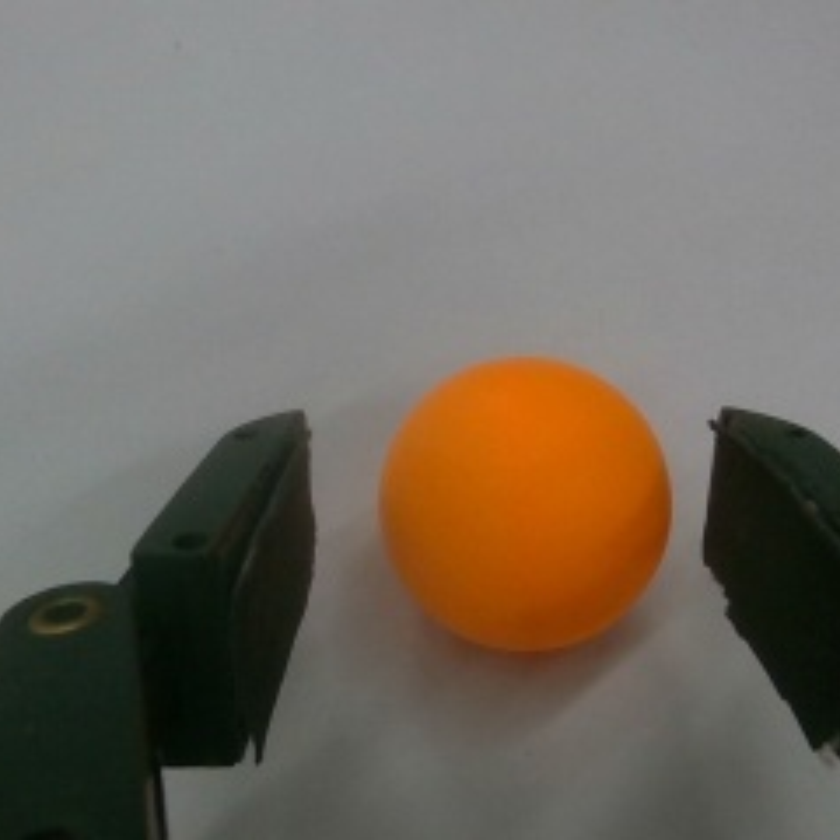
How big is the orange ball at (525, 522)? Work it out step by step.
Actual size ≈ 3.9 cm
Opposite edges: (525, 358), (525, 652)
Apparent size = 652 - 358 = 294 px
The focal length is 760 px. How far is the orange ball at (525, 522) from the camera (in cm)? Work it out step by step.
Distance = focal length * actual size / apparent size = 760 * 3.9 / 294 = 10.1 cm
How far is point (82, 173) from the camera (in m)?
0.16
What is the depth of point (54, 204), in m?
0.16
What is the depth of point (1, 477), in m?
0.12
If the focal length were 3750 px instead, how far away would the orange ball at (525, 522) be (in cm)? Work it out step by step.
Distance = focal length * actual size / apparent size = 3750 * 3.9 / 294 = 49.7 cm
